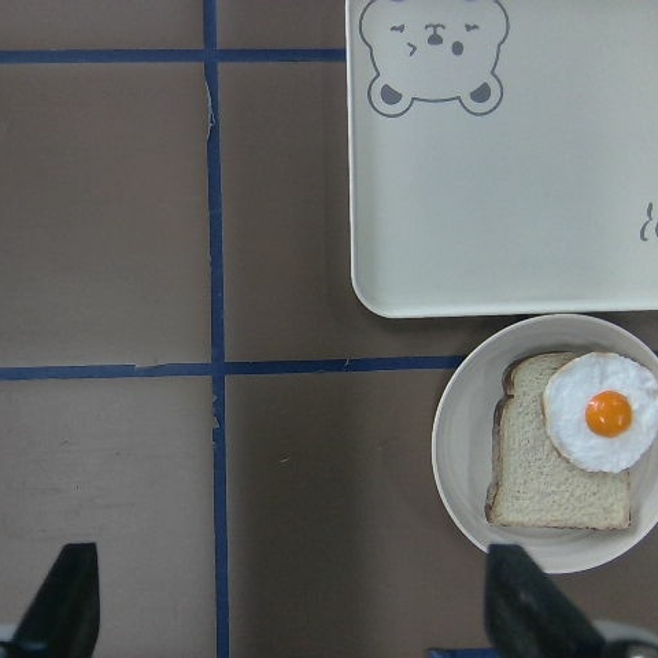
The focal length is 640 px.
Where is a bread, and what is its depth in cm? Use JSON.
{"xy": [538, 490], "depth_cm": 48.6}
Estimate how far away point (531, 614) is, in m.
0.123
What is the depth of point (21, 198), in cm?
48.2
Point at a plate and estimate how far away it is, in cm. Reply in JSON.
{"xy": [473, 391], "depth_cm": 49.7}
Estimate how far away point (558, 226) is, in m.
0.498
